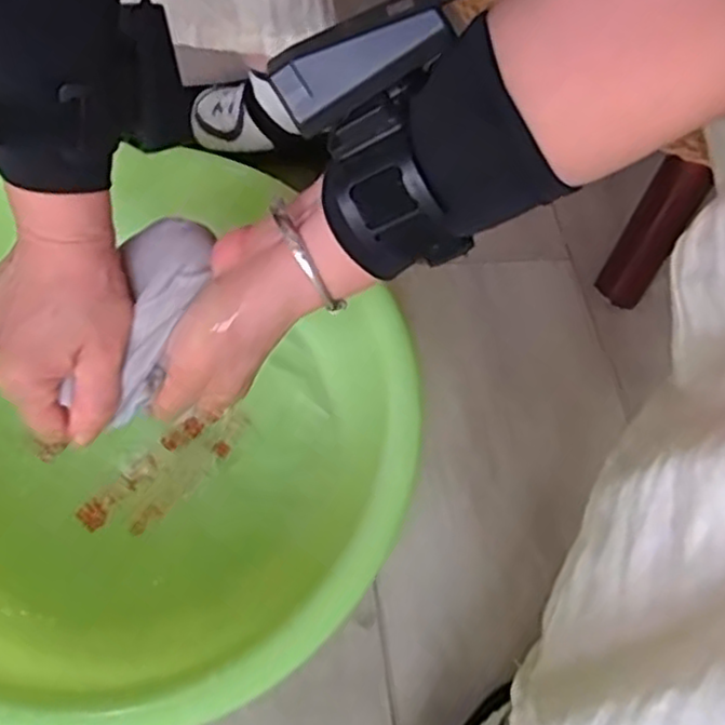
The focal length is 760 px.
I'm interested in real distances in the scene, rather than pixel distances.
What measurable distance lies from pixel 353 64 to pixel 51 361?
19.1 centimetres

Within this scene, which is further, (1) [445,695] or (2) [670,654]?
(1) [445,695]

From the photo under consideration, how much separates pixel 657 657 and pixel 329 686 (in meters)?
0.263

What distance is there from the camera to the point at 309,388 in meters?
0.537

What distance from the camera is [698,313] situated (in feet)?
0.860

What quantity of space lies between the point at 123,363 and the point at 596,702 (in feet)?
0.766

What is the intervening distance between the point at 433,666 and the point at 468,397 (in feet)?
0.616

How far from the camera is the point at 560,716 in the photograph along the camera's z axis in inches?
11.10

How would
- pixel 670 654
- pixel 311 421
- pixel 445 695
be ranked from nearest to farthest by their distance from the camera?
pixel 670 654
pixel 445 695
pixel 311 421

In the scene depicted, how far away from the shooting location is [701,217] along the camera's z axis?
250 millimetres

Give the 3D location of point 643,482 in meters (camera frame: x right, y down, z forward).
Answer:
(0.086, 0.036, 0.256)

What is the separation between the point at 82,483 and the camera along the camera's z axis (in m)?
0.489

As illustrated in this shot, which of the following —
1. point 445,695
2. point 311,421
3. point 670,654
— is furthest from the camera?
point 311,421

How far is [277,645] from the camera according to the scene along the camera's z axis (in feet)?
1.221

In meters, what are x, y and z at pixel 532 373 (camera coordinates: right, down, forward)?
(0.124, 0.005, 0.590)

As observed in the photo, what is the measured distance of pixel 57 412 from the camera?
0.358 meters

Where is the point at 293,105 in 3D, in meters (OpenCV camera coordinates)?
(-0.027, -0.101, 0.287)

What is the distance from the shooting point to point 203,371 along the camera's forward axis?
0.354 metres

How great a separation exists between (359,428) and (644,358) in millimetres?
238

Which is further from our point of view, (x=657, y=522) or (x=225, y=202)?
(x=225, y=202)

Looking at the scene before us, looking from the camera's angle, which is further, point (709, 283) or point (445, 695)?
point (445, 695)

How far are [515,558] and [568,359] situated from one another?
0.162 meters

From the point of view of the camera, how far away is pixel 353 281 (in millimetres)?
322
